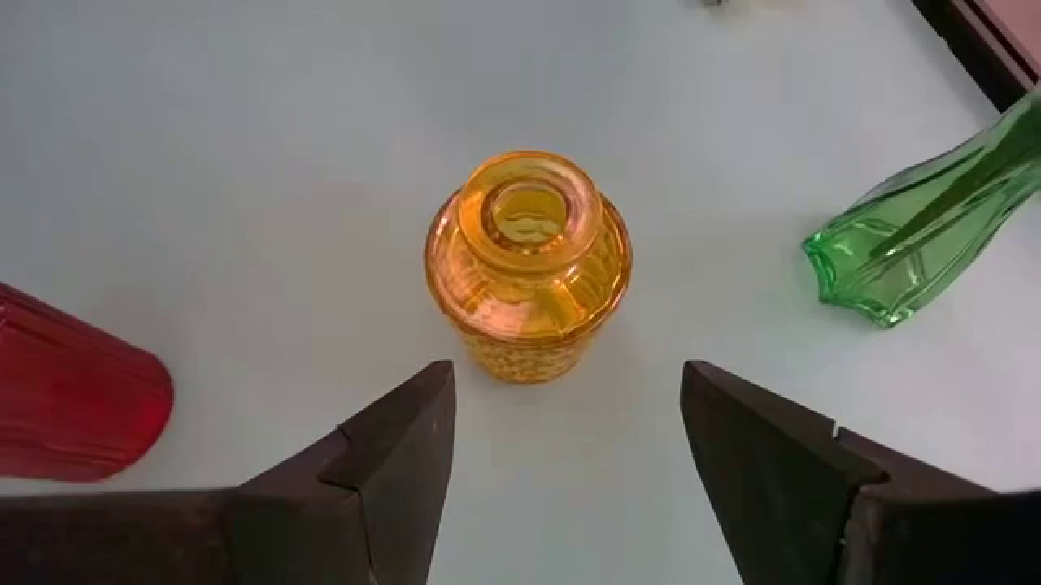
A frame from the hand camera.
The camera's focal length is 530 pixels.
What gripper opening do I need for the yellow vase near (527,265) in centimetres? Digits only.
6.3
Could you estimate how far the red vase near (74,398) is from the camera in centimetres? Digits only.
18.5
